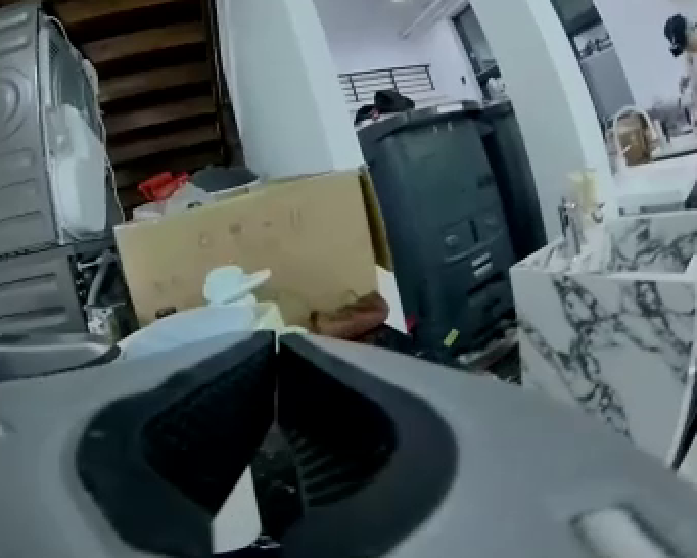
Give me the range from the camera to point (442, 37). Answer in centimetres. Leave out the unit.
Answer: 401
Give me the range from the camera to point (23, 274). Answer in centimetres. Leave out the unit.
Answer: 61
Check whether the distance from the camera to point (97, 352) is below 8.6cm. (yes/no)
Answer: no
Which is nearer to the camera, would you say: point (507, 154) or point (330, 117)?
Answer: point (330, 117)
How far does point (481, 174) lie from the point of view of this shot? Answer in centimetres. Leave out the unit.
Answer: 124
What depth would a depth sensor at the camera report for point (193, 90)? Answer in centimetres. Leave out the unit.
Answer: 176
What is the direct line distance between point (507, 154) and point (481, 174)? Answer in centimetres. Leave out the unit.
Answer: 27
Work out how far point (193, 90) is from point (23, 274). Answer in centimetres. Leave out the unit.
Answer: 182
